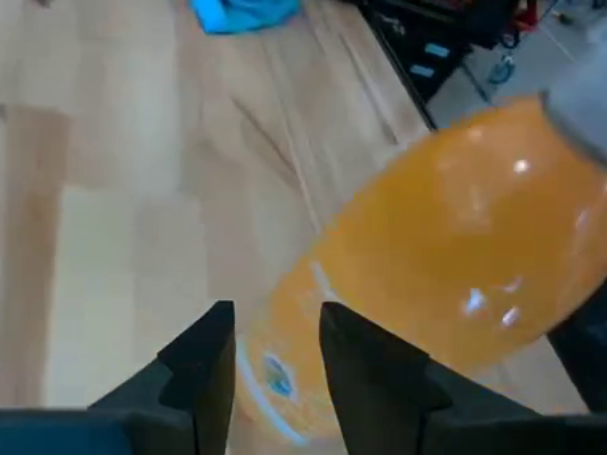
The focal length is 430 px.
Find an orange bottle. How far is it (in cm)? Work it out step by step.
Position in the image: (480, 238)
Edges: (412, 147), (526, 343)
Apparent size = √((526 − 412)² + (343 − 147)²) = 227 px
Real size ≈ 6.8 cm
Distance from the camera = focal length × real size / apparent size = 430 × 6.8 / 227 = 12.9 cm
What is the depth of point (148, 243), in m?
0.279
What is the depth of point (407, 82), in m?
0.552
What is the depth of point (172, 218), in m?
0.298
